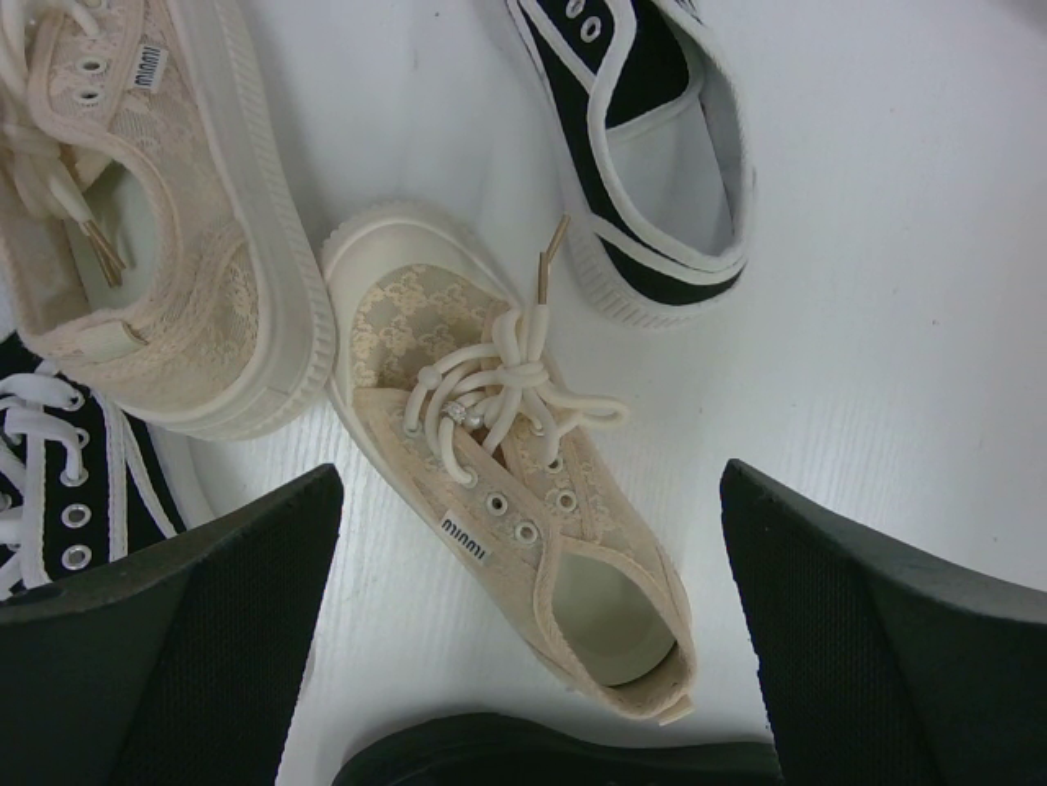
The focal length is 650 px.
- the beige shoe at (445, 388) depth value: 25.5 centimeters
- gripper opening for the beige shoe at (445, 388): 8.6 centimeters
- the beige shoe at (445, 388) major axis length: 22.2 centimeters
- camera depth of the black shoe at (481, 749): 30.1 centimeters
